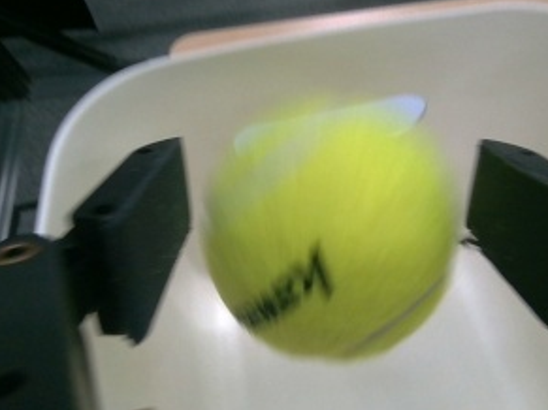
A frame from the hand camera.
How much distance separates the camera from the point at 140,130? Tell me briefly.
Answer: Its depth is about 15.6 centimetres.
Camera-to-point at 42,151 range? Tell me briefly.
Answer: 116.3 centimetres.
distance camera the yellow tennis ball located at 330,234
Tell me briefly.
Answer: 8.4 centimetres from the camera.
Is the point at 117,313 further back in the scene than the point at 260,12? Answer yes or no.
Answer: no
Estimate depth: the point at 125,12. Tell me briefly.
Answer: Maybe 139.7 centimetres.
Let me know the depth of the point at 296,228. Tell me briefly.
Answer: Somewhere near 8.6 centimetres.
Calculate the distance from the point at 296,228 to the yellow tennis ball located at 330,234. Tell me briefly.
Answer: The distance is about 0.7 centimetres.
